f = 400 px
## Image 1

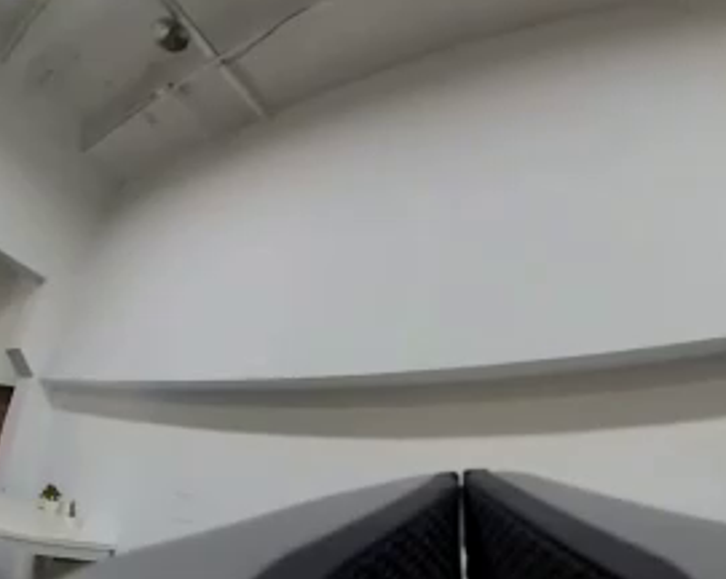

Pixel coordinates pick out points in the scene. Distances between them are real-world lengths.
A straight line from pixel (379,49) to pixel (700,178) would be 1.57 metres long.
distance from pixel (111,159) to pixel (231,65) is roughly 1.46 metres
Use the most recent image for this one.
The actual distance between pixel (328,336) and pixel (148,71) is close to 2.21 metres.
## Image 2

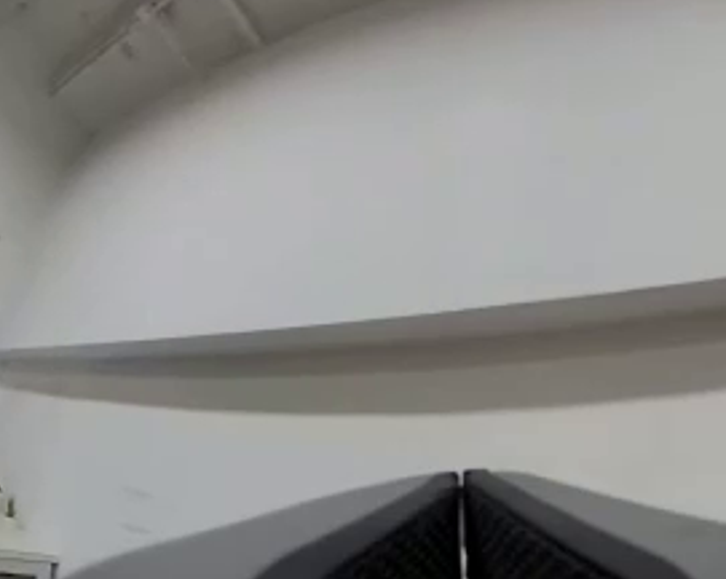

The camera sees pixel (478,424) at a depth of 0.74 metres.
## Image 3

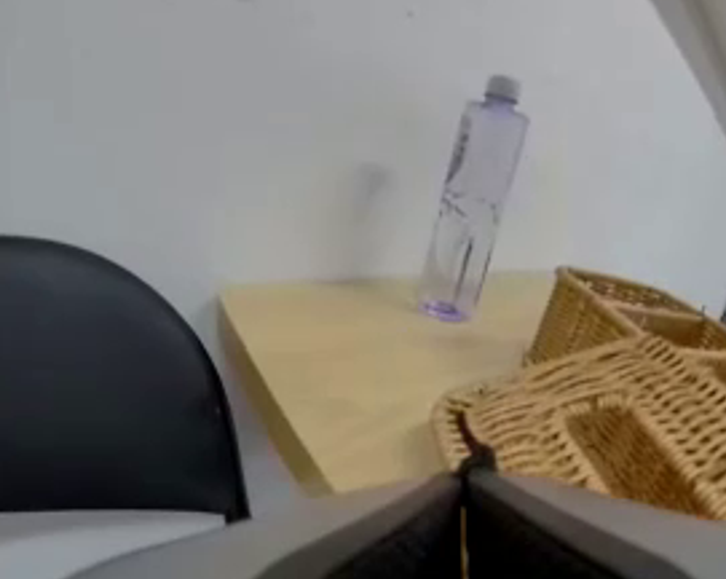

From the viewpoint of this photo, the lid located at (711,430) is 0.12 metres away.
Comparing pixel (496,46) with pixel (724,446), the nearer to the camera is pixel (724,446).
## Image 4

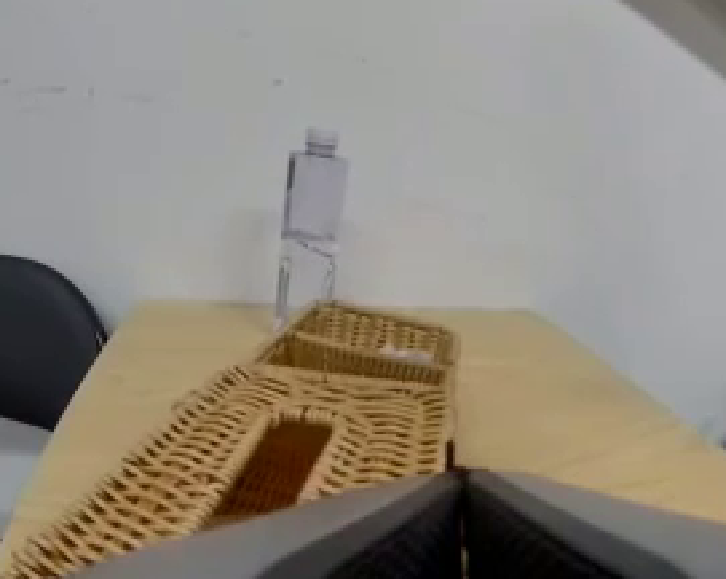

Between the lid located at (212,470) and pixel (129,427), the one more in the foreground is the lid located at (212,470).
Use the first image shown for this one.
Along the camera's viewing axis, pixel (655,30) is 1.16 metres out.
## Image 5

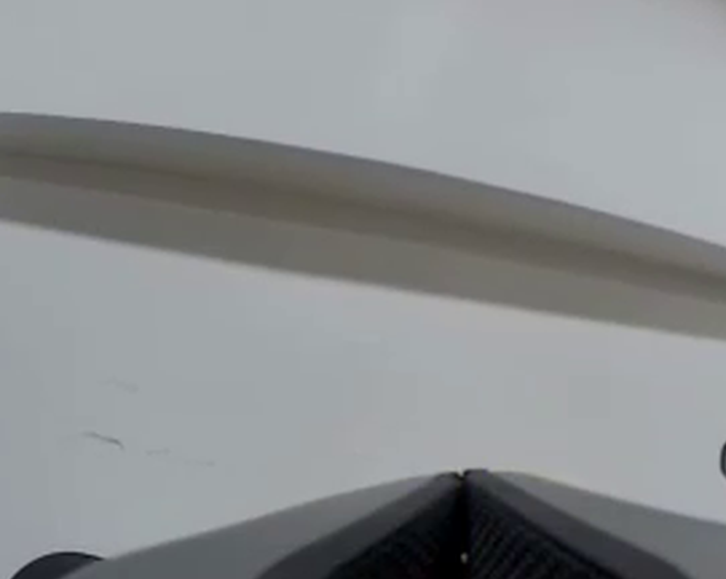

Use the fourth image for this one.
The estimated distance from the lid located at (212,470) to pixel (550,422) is 0.31 metres.
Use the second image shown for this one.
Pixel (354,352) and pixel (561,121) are 0.72 metres apart.
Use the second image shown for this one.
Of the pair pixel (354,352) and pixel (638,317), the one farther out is pixel (354,352).
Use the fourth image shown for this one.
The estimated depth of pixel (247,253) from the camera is 0.52 metres.
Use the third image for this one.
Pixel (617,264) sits 0.82 metres from the camera.
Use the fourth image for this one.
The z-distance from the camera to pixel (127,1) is 0.39 metres.
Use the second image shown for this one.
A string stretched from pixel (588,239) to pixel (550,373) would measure 0.27 metres.
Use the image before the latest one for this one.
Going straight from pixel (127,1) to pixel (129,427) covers 0.45 metres.
